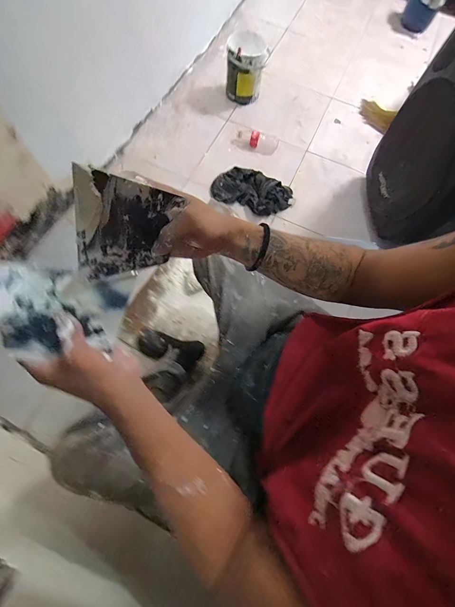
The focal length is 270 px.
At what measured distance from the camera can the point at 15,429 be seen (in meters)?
0.793

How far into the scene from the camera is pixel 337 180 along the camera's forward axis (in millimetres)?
1189

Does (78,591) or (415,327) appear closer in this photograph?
(415,327)

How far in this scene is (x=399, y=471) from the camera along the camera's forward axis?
19.3 cm

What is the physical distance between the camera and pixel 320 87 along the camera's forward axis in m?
1.412

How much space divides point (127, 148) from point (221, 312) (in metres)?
1.000

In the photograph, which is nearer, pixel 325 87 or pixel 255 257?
pixel 255 257

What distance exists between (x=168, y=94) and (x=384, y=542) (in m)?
1.664

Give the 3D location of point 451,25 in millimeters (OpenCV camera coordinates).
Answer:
(1232, -1530, 1503)

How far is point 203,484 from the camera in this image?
301 millimetres

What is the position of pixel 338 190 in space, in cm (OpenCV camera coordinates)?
(48.1, -48.9, 118.5)

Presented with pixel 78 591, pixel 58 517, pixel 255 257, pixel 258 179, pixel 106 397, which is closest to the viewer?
pixel 106 397

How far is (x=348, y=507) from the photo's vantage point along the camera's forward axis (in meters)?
0.202

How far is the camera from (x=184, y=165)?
1188 mm

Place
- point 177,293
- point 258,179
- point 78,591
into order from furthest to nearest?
point 258,179 → point 177,293 → point 78,591

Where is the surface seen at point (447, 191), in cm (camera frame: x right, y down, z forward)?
(72.5, -37.1, 90.1)

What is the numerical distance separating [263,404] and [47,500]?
21.97 inches

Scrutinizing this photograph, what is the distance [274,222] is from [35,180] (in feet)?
2.807

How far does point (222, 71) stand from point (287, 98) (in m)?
0.374

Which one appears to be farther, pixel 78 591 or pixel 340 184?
pixel 340 184

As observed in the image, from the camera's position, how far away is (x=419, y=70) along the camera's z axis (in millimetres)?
1566

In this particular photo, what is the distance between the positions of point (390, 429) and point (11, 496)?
0.710m

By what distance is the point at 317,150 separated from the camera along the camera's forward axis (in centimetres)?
124.0
